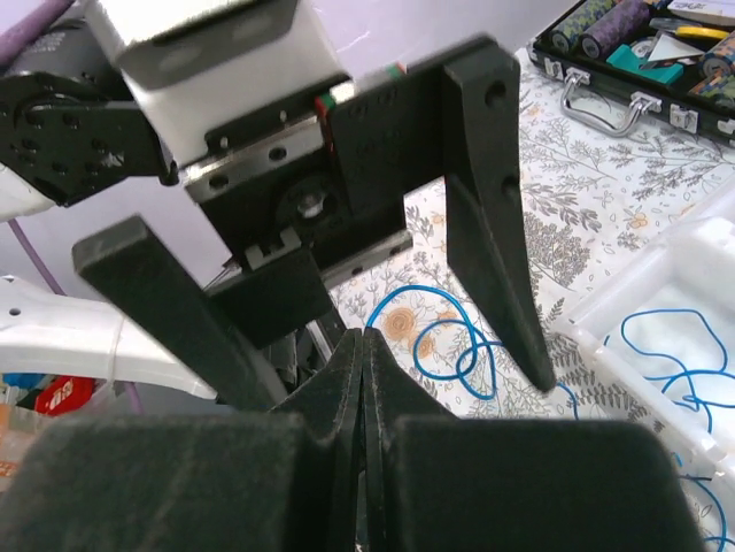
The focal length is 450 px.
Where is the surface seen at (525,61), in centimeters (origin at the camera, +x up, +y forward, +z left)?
(30.6, 62.5, -22.0)

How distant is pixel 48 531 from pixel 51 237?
2.223 feet

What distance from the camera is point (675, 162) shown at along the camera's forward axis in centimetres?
43.6

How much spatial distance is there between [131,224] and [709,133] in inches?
19.81

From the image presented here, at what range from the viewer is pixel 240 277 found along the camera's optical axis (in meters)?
0.17

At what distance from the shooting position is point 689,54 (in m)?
0.46

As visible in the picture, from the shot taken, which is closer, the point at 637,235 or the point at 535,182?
the point at 637,235

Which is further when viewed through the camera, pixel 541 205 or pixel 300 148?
pixel 541 205

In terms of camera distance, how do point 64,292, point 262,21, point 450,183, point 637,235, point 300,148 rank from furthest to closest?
point 64,292
point 637,235
point 450,183
point 300,148
point 262,21

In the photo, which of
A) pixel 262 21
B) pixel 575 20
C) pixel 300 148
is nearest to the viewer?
pixel 262 21

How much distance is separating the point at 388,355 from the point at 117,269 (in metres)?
0.07

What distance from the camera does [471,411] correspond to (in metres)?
0.41

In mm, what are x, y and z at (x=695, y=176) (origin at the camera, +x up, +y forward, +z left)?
(98, 419, -308)

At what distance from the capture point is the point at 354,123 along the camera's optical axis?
140mm

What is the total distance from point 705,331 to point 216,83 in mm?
393

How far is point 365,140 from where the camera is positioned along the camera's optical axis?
147 millimetres

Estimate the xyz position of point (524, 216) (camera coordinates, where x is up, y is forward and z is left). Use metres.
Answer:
(0.070, 0.493, -0.171)

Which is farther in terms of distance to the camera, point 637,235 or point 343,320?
point 343,320

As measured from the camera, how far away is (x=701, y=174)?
1.370ft

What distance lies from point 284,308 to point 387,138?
0.08 m

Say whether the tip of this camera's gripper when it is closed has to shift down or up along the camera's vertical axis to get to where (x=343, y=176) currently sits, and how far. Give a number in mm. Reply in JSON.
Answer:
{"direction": "up", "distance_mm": 55}

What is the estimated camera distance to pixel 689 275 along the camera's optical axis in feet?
1.16

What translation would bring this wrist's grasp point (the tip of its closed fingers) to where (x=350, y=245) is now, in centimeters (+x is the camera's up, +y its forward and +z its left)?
(3.5, 5.3, 0.6)

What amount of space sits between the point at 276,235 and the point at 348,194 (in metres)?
0.03

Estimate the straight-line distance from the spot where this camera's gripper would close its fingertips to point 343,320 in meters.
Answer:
0.40

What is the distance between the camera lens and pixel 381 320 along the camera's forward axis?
51.8 centimetres

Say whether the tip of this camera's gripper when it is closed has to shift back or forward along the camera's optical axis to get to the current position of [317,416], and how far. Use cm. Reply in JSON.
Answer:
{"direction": "back", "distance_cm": 7.2}
